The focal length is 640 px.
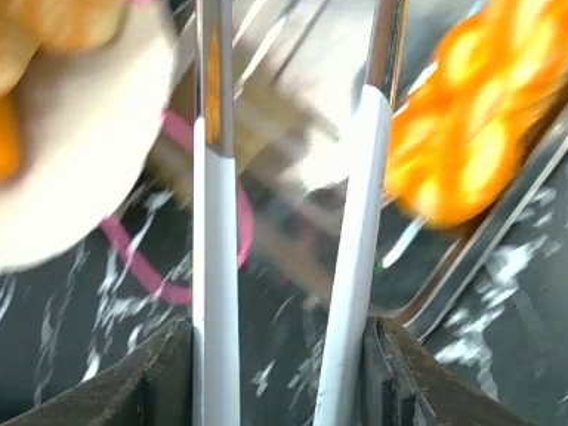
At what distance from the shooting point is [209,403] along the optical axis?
13.0 centimetres

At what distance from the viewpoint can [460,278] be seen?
12.48 inches

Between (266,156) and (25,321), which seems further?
(25,321)

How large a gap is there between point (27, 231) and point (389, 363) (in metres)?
0.327

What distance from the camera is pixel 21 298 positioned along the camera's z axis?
47.6 centimetres

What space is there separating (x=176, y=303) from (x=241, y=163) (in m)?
0.097

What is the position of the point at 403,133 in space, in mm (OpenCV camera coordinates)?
(60, -39, 321)

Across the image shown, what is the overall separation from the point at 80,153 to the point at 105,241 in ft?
0.225

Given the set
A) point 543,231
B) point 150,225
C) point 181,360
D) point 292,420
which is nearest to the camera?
point 181,360

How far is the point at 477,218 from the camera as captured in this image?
31.8cm

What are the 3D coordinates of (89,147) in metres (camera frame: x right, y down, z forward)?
(-0.119, -0.040, 0.404)

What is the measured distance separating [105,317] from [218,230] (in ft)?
1.027

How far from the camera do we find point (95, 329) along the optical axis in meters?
0.434

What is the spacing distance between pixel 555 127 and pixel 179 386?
0.248 m

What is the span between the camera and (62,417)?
0.282 feet

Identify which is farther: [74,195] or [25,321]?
[25,321]

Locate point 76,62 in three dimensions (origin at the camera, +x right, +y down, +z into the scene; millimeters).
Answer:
(-134, -96, 428)

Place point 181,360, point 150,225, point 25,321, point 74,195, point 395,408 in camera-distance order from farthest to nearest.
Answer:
point 25,321 > point 150,225 > point 74,195 > point 181,360 > point 395,408

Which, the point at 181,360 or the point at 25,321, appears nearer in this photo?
the point at 181,360

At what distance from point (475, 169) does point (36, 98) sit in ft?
0.949

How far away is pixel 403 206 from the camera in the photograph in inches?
13.41

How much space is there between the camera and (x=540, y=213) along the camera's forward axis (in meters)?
0.306

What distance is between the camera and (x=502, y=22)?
307 mm
